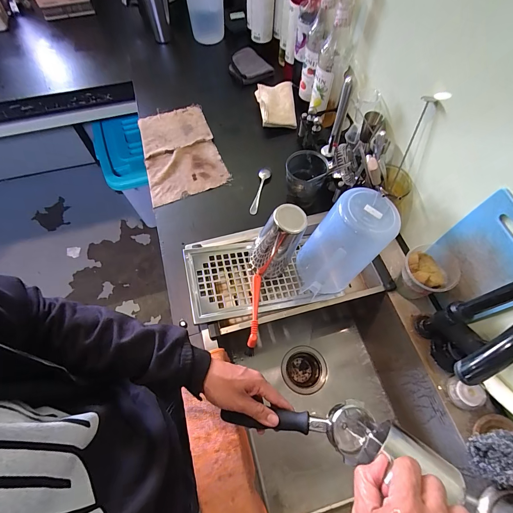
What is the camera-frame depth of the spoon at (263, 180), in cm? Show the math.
Edges: (266, 167), (254, 215)
Actual size parallel to the image plane ≈ 11.7 cm
Size in pixels = √((266 - 254)² + (215 - 167)²) = 49 px
Focal length ≈ 290 px
Distance from the camera = focal length × actual size / size in pixels = 290 × 11.7 / 49 = 69.2 cm
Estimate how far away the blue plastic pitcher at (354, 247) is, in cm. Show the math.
Edges: (390, 199), (301, 289)
Actual size parallel to the image plane ≈ 24.0 cm
Size in pixels = √((390 - 301)² + (289 - 199)²) = 127 px
Distance from the camera = focal length × actual size / size in pixels = 290 × 24.0 / 127 = 54.8 cm
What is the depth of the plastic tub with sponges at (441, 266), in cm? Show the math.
Edges: (396, 278), (460, 278)
Actual size parallel to the image plane ≈ 11.9 cm
Size in pixels = 460 - 396 = 64 px
Distance from the camera = focal length × actual size / size in pixels = 290 × 11.9 / 64 = 53.9 cm
